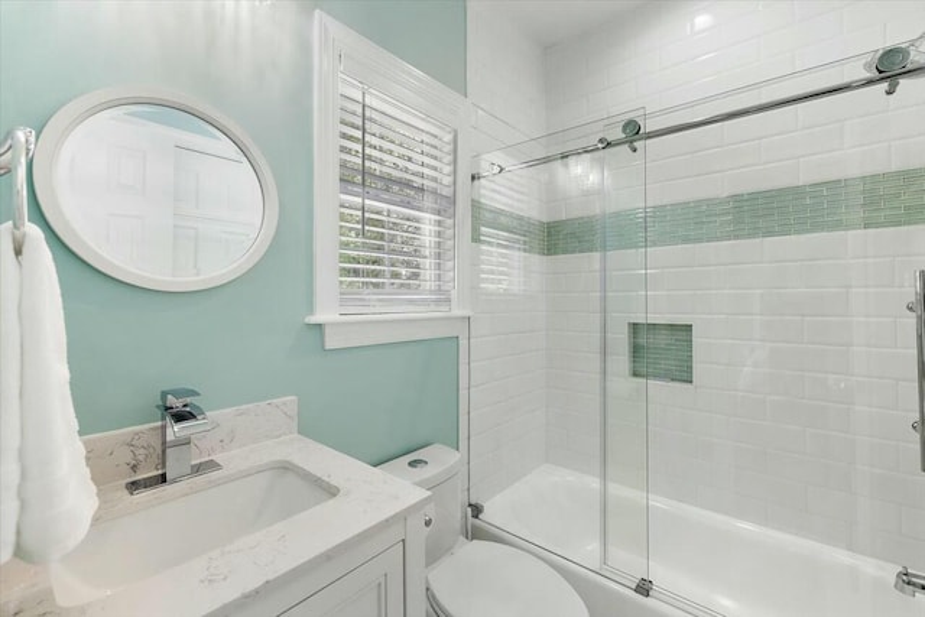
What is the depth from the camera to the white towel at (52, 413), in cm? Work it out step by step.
Edge pixels: (41, 229), (34, 563)
True span parallel to the image plane ≈ 39.2 cm
Span in the image = √((41 - 34)² + (563 - 229)²) = 334 px
Focal length ≈ 420 px
Distance from the camera = focal length · true span / span in the image = 420 · 39.2 / 334 = 49.3 cm
